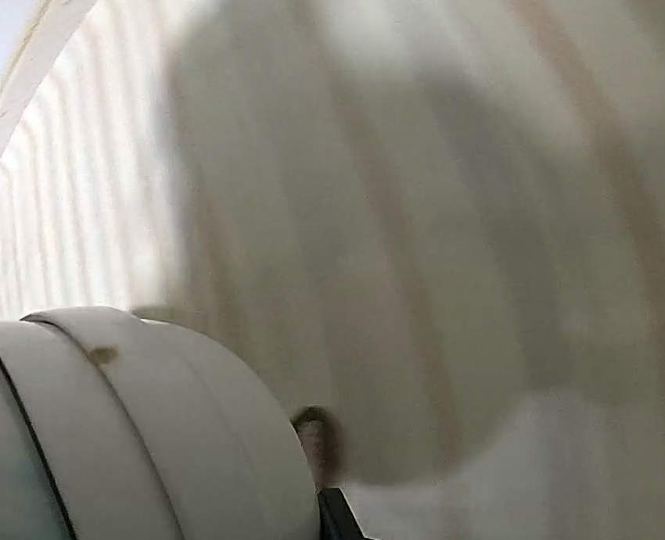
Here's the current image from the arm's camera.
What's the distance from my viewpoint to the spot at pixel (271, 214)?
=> 7.9 inches
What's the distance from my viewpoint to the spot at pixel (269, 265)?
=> 7.9 inches
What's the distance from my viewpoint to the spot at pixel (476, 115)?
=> 5.9 inches
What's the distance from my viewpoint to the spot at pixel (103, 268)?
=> 11.3 inches
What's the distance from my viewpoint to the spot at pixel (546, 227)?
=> 5.3 inches
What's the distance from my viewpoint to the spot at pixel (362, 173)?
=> 6.9 inches
